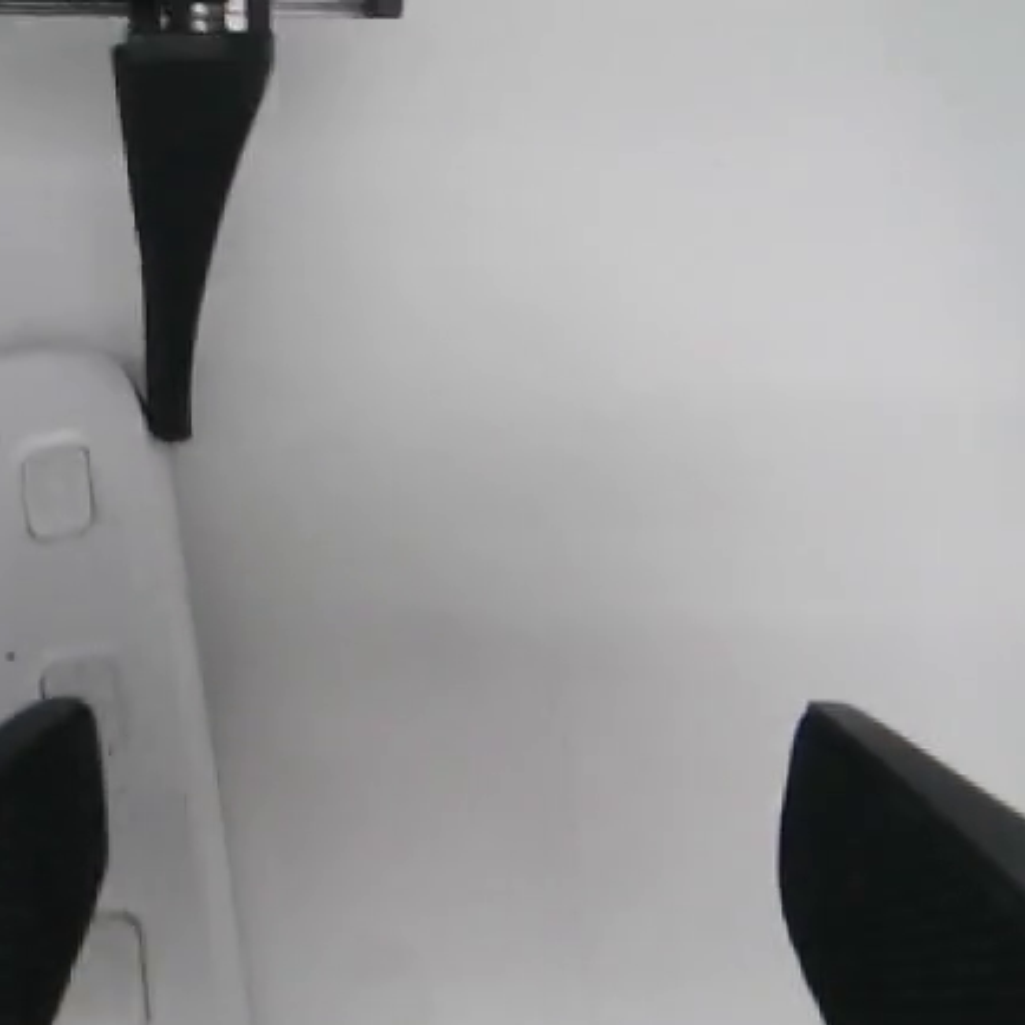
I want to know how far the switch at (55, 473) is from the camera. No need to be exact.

8 inches

